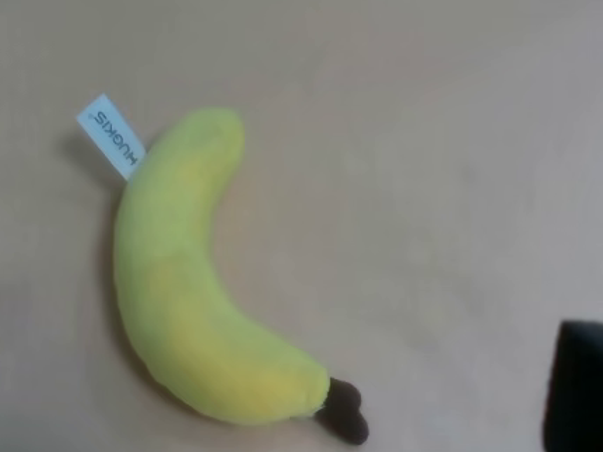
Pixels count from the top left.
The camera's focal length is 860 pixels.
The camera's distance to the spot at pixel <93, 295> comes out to 38.2 cm.
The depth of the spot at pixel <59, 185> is 41.3 cm.
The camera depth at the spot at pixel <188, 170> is 38.2 cm.
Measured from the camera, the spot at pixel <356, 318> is 39.0 cm away.
